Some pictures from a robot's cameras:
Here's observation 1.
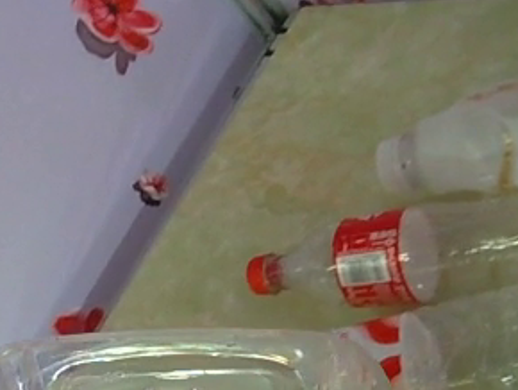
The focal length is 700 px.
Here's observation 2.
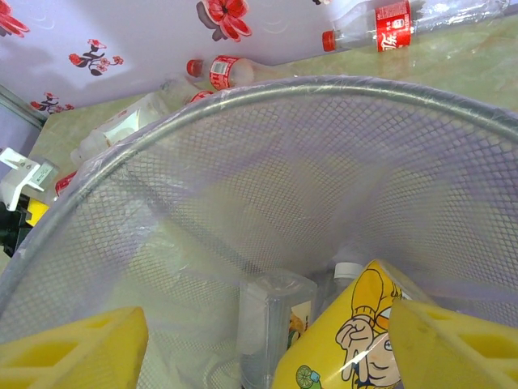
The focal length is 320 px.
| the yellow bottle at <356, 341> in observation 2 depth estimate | 20 cm |
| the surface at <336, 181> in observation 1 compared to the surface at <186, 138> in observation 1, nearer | The surface at <336, 181> in observation 1 |
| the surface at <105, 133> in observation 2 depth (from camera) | 56 cm |
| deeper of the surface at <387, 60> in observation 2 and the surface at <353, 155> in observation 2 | The surface at <387, 60> in observation 2 |
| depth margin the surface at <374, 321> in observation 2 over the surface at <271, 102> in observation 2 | 5 cm |
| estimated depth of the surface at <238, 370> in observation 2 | 32 cm |
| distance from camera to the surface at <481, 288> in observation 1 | 47 cm |
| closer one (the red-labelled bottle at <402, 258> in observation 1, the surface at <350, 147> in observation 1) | The red-labelled bottle at <402, 258> in observation 1 |
